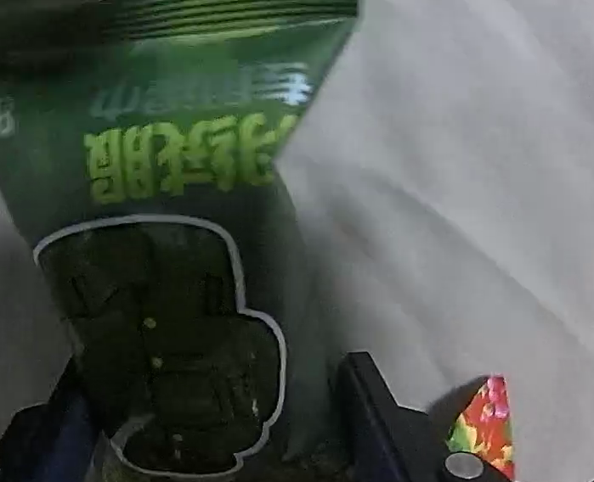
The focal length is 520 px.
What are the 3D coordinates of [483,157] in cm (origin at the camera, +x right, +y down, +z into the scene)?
(4.9, -2.1, 13.1)

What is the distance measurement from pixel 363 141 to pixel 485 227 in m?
0.040

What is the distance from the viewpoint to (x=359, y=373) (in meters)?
0.111

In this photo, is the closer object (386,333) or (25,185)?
(25,185)

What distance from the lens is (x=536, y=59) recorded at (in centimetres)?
12.6

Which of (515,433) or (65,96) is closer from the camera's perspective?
(65,96)

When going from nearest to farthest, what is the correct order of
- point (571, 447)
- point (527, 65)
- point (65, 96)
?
point (65, 96)
point (527, 65)
point (571, 447)

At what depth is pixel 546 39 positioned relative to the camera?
0.125 meters

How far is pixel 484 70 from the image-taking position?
127mm

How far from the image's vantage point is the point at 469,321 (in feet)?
0.453

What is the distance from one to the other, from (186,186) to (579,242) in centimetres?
11.3

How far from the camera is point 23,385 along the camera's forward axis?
0.451 feet

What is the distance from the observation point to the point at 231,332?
3.63 inches

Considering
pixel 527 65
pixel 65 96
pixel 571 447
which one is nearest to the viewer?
pixel 65 96

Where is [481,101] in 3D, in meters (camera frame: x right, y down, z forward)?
(0.049, -0.036, 0.128)

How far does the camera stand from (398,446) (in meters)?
0.089

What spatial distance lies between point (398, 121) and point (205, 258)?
0.067m

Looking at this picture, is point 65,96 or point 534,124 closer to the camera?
point 65,96

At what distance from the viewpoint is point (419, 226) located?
0.133m

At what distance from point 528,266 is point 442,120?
47 millimetres

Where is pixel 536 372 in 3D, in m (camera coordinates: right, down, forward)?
(0.072, 0.039, 0.141)

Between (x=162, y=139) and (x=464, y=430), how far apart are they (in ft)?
0.356

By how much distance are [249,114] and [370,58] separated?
57mm
